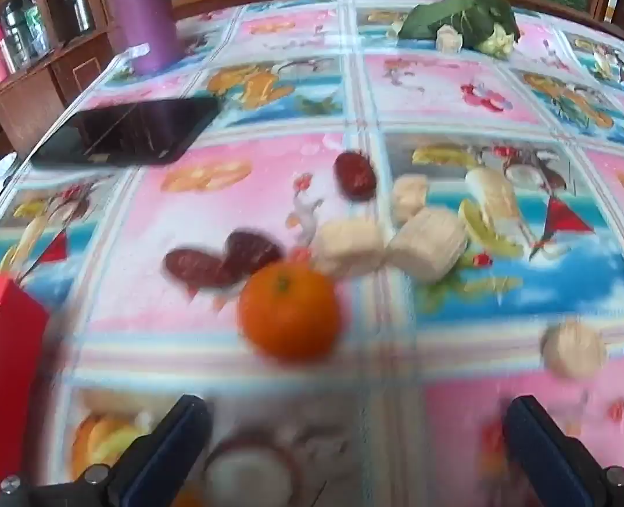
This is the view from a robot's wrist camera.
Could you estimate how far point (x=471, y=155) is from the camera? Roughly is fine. The camera is 19 centimeters from point (x=471, y=155).
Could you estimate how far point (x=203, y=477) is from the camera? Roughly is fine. The camera is 10 centimeters from point (x=203, y=477).
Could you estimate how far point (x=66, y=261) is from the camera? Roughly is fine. The camera is 17 centimeters from point (x=66, y=261).
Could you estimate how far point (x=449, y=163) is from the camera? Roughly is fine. The camera is 18 centimeters from point (x=449, y=163).
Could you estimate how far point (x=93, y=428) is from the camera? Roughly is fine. The camera is 11 centimeters from point (x=93, y=428).
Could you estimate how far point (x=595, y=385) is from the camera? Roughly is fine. The camera is 10 centimeters from point (x=595, y=385).
